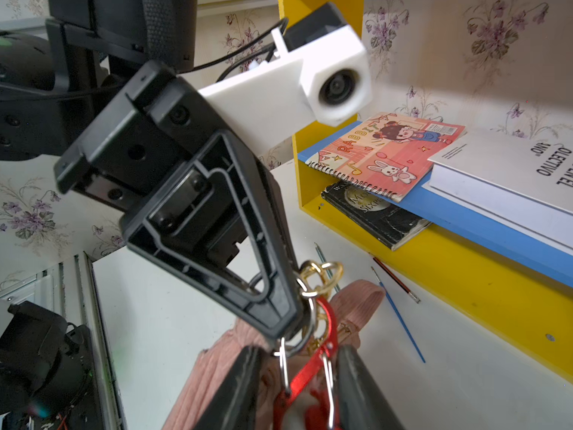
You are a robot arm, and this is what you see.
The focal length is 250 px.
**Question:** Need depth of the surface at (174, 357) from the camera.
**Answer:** 393 millimetres

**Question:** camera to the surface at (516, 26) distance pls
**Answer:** 413 millimetres

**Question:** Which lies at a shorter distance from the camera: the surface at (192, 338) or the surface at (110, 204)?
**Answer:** the surface at (110, 204)

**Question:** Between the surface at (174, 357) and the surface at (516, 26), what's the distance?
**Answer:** 757 millimetres

